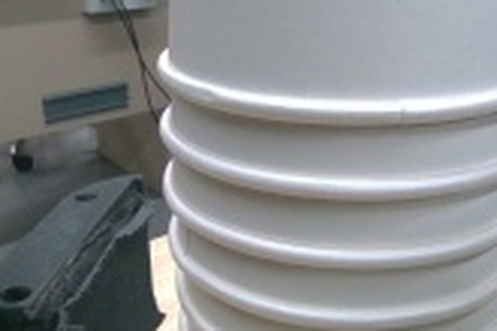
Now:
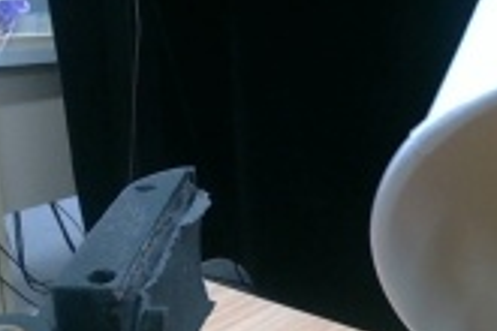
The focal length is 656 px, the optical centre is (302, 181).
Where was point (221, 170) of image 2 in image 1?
hidden
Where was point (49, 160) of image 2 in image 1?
hidden
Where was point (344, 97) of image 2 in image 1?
out of view
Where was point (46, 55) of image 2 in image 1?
out of view
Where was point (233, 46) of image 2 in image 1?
out of view
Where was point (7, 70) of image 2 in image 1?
out of view
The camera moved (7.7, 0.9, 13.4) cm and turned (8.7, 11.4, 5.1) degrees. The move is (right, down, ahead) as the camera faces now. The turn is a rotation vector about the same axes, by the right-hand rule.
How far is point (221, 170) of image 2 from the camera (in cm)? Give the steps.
In image 1: hidden, so can't triangulate
Depth ≈ 148.6 cm
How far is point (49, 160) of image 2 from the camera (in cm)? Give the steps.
In image 1: hidden, so can't triangulate
Depth ≈ 159.9 cm
